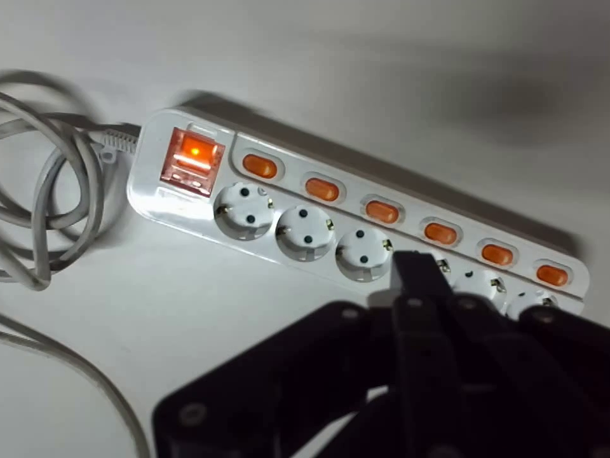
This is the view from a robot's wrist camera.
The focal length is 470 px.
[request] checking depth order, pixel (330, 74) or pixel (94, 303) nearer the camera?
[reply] Pixel (330, 74)
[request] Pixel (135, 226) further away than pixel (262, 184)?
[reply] Yes
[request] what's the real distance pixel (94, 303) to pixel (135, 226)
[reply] 72 mm
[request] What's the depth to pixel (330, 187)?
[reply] 300 mm
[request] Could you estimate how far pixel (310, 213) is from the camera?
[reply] 321 mm
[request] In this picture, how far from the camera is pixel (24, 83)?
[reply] 323 mm
